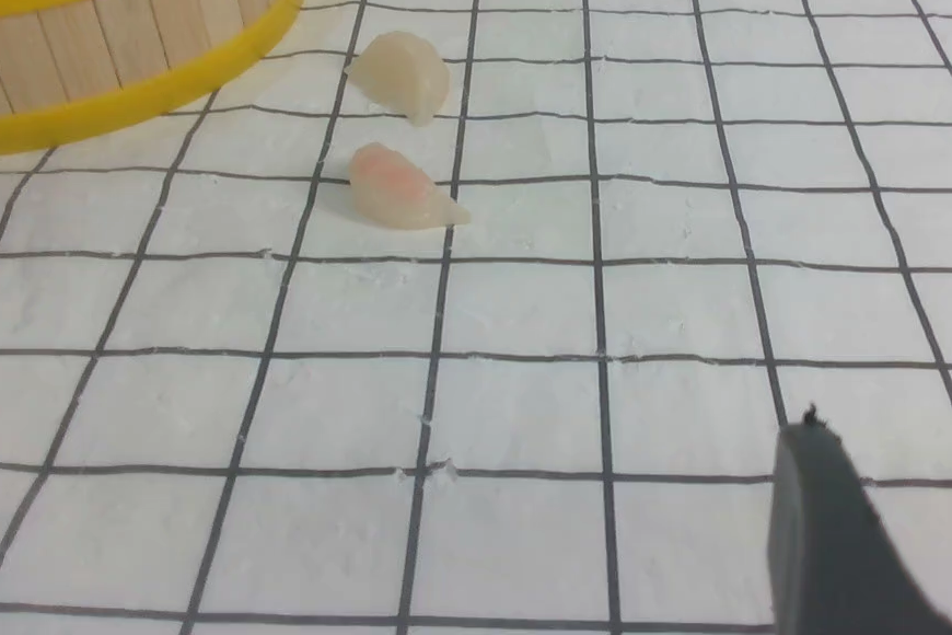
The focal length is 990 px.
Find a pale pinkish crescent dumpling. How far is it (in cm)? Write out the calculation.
Location: (399, 195)
Opposite edges: (350, 162), (439, 227)
Apparent size = √((439 − 350)² + (227 − 162)²) = 110 px
Real size ≈ 3.7 cm
Distance from the camera = focal length × real size ÷ apparent size = 990 × 3.7 ÷ 110 = 33.3 cm
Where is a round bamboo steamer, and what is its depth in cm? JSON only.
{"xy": [84, 54], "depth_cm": 34.0}
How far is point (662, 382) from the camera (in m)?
0.273
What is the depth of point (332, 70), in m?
0.388
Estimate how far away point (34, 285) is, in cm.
30.1
